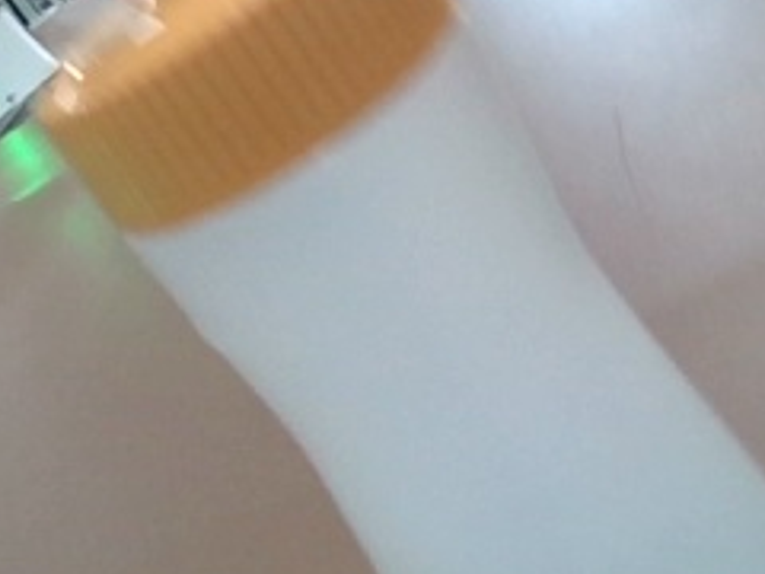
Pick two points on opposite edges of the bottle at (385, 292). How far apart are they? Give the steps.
Actual size ≈ 4.6 cm
Edges: (250, 384), (549, 182)
Size in the image = √((549 − 250)² + (384 − 182)²) = 361 px
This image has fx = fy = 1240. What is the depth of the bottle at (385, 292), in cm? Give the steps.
Depth = focal length × actual size / size in the image = 1240 × 4.6 / 361 = 15.8 cm
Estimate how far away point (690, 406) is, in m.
0.170
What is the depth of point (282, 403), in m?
0.161
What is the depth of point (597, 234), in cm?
38.6
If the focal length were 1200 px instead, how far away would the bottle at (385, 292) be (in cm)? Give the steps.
Depth = focal length × actual size / size in the image = 1200 × 4.6 / 361 = 15.3 cm
